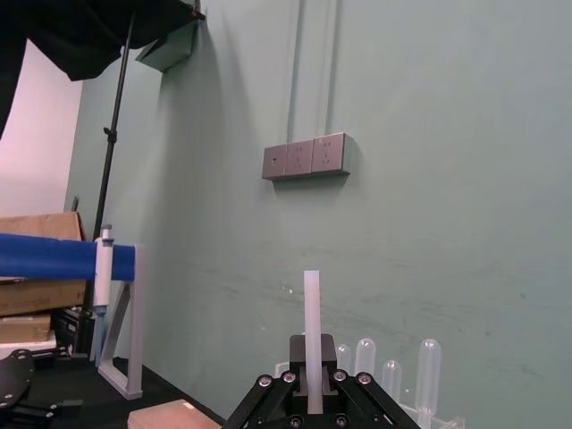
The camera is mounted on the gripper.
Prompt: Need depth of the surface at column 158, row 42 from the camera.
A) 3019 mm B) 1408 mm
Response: B) 1408 mm

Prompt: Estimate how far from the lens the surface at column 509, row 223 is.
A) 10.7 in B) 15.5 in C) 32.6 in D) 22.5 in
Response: D) 22.5 in

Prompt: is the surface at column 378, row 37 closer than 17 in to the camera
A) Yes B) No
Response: B) No

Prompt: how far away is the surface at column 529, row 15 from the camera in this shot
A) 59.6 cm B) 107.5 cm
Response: A) 59.6 cm

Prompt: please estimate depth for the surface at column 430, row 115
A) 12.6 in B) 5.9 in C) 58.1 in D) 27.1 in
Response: D) 27.1 in

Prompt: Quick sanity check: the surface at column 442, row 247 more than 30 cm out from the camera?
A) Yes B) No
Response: A) Yes

